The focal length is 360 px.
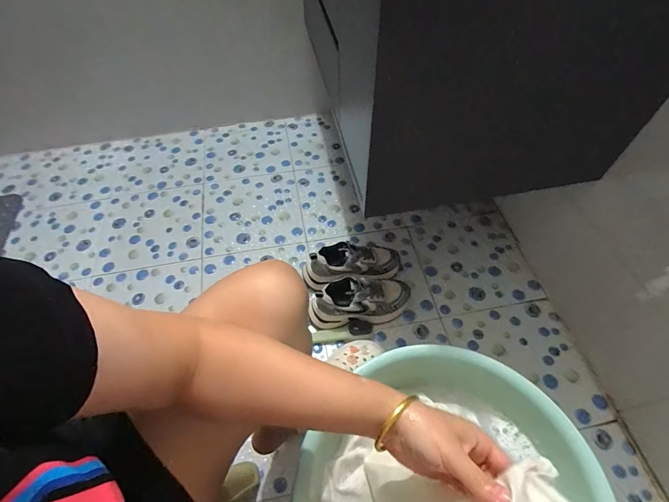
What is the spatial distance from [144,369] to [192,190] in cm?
100.6

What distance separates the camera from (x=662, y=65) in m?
0.528

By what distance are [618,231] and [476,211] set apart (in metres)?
0.364

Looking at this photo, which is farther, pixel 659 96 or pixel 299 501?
pixel 659 96

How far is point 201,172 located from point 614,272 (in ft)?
3.985

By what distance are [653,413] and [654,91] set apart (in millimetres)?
592

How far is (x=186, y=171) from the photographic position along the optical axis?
1.208 m

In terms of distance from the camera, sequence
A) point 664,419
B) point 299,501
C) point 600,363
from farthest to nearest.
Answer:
1. point 600,363
2. point 664,419
3. point 299,501

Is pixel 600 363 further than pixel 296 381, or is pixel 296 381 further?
pixel 600 363

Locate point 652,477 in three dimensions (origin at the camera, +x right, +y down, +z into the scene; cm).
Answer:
(62.8, 44.7, 70.6)

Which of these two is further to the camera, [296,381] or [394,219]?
[394,219]

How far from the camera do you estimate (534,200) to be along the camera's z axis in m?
1.057

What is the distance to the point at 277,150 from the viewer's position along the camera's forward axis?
1.268 meters

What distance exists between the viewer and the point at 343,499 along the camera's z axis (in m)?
0.434

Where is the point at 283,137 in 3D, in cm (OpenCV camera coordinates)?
(-18.7, -41.7, 131.8)

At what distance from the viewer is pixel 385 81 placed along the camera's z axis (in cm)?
46.8

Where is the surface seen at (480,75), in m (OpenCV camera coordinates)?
(0.208, -0.251, 0.511)

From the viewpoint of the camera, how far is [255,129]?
133.8 cm

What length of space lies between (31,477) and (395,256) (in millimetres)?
845

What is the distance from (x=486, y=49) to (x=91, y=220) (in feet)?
3.661

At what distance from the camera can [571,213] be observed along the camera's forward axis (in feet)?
3.328

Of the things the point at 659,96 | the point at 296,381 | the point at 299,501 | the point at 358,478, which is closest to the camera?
the point at 296,381

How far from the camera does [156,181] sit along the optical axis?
1.180 meters
